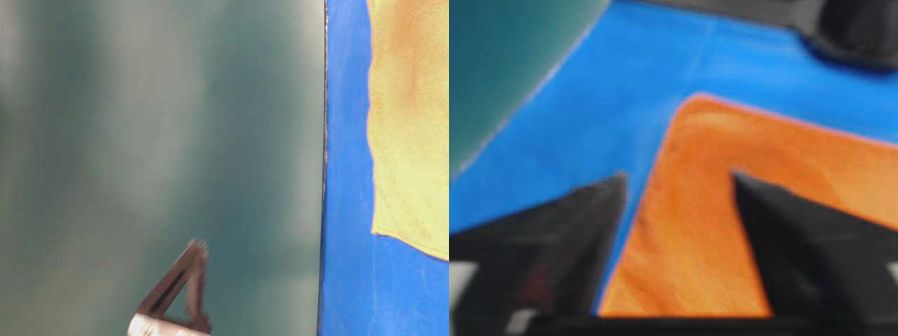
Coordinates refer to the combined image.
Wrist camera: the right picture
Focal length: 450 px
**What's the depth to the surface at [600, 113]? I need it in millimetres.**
487 mm

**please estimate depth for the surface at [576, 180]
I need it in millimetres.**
421 mm

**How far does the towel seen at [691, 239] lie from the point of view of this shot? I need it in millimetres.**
379 mm

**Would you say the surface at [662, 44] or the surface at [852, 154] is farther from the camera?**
the surface at [662, 44]

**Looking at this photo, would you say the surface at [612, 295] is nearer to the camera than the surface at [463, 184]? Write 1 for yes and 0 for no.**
1

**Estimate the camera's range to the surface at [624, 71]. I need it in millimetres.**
541 mm

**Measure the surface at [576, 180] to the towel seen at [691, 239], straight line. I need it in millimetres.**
124 mm

